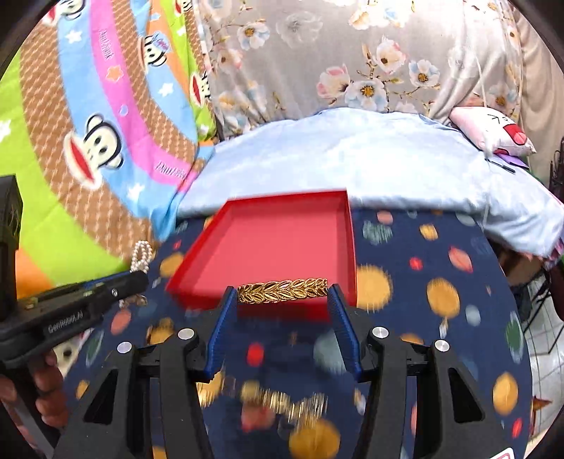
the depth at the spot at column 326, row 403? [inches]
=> 6 in.
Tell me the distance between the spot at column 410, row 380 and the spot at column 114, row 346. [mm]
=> 401 mm.
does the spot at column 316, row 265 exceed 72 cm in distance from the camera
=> No.
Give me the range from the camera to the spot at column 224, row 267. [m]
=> 0.34 m.
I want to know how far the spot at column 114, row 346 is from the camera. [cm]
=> 24 cm.
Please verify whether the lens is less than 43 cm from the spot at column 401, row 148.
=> No.
